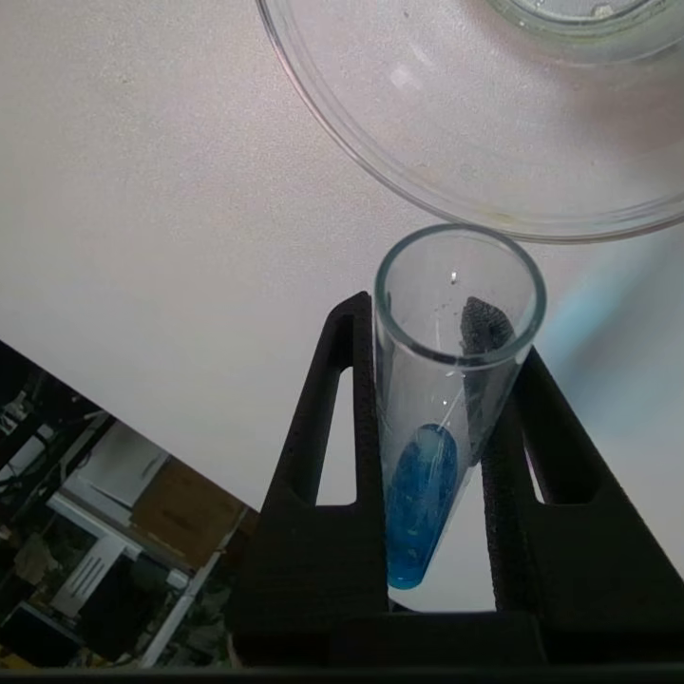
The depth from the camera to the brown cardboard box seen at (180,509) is 2197 mm.
